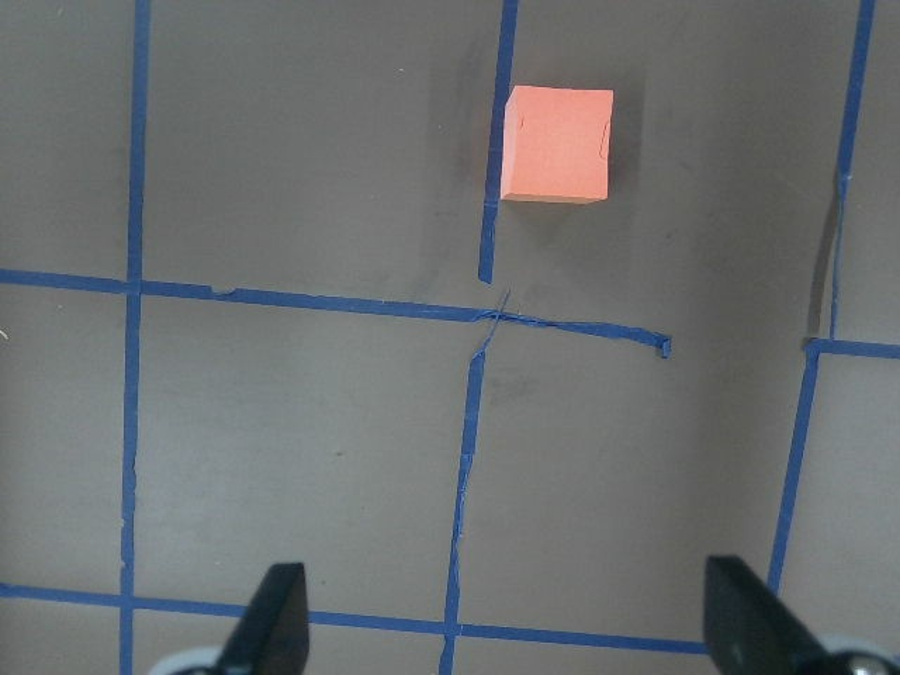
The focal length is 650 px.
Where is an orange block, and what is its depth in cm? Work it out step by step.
Location: (554, 127)
Edge pixels: (553, 202), (559, 88)
Size in the image = √((559 - 553)² + (202 - 88)²) = 114 px
Real size ≈ 6.5 cm
Depth = focal length × real size / size in the image = 650 × 6.5 / 114 = 37.1 cm
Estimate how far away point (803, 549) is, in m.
0.48
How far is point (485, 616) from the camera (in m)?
0.49
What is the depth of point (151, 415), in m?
0.47
